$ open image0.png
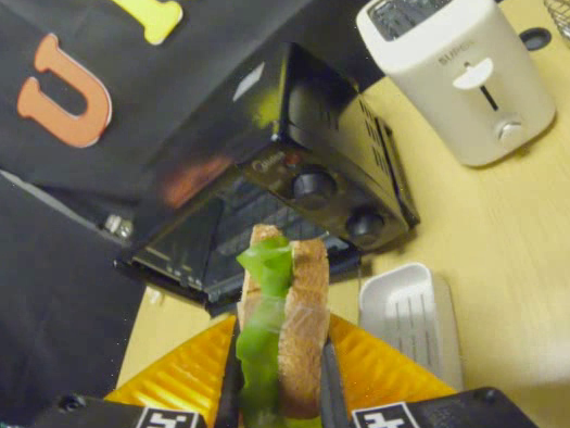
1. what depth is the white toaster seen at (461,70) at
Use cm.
22.3 cm
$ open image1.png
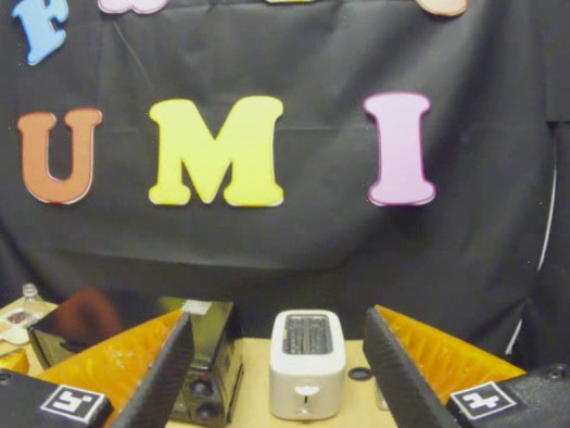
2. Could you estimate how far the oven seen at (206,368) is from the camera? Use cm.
44.5 cm
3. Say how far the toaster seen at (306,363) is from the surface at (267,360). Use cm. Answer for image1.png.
26.7 cm
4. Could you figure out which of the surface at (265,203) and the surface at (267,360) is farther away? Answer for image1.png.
the surface at (265,203)
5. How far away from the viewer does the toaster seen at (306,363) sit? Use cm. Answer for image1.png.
48.8 cm
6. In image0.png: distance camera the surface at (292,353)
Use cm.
10.9 cm
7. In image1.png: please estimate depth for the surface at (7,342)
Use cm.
62.2 cm
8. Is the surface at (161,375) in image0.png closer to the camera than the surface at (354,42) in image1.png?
yes
